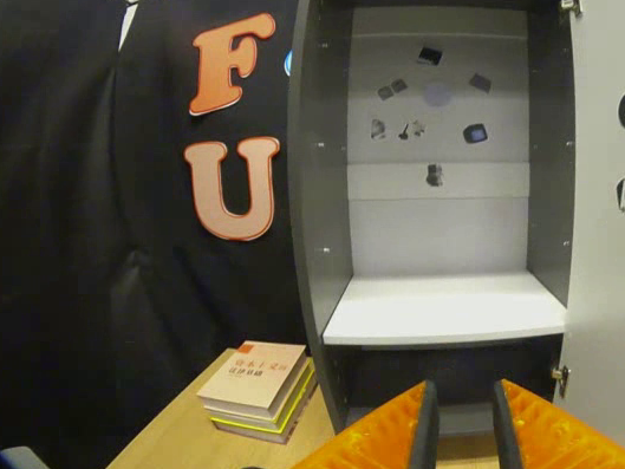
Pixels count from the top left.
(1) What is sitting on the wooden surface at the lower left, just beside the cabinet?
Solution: It's a small stack of books.
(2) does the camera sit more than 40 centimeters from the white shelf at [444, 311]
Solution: Yes
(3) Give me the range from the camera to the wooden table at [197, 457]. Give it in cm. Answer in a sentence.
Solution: It's roughly 59.4 centimeters from the lens.
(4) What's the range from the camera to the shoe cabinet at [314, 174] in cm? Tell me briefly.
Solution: About 52.7 centimeters.
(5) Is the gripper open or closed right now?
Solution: It looks open.
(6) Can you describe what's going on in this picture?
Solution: An open cabinet with dark sides and a white interior stands in front of a black cloth backdrop, with small dark and grey patches on its back panel. Orange-edged letters F and U hang on the cloth, and a small stack of books sits on a wooden surface below them. Two orange gripper fingers reach in from the bottom edge.
